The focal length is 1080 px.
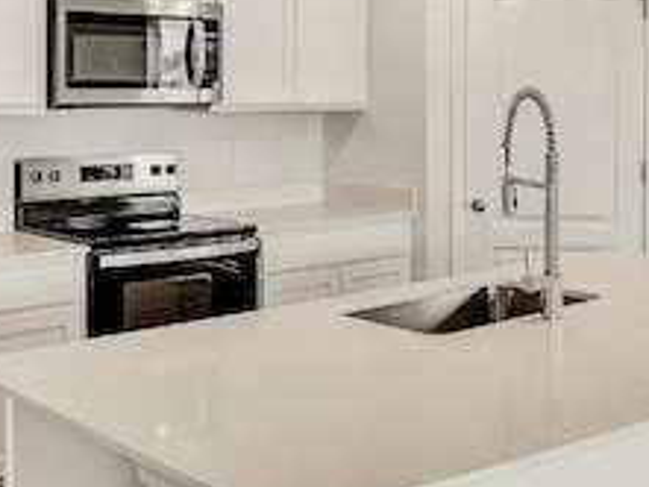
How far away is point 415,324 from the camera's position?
2.73 metres

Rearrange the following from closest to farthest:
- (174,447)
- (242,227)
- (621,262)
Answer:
(174,447)
(621,262)
(242,227)

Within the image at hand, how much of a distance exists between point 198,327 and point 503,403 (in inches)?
31.9

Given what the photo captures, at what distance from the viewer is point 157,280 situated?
376 centimetres

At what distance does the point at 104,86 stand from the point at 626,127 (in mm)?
2215

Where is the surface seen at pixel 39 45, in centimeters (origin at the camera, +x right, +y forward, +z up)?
(-101, 378, 71)

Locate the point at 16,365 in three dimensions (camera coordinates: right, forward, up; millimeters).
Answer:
(-595, 2108, -232)

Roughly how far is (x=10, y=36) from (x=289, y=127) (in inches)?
64.6

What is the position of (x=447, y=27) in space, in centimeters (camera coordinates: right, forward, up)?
(54, 461, 94)

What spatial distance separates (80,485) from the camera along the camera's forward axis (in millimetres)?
2061

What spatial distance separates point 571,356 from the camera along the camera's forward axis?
86.3 inches

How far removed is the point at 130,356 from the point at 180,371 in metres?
0.16

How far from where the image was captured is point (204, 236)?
3896 millimetres

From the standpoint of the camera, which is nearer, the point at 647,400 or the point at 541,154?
the point at 647,400

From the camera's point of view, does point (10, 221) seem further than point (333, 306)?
Yes

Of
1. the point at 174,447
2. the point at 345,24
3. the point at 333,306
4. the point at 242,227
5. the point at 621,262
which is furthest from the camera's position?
the point at 345,24

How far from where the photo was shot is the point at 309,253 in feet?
14.4

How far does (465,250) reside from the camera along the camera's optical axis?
186 inches

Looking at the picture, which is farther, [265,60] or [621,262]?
[265,60]

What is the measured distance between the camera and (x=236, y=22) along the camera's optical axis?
4.36 meters

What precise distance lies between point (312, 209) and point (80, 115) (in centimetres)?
116

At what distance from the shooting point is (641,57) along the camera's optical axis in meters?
4.56

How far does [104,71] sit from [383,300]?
5.69ft
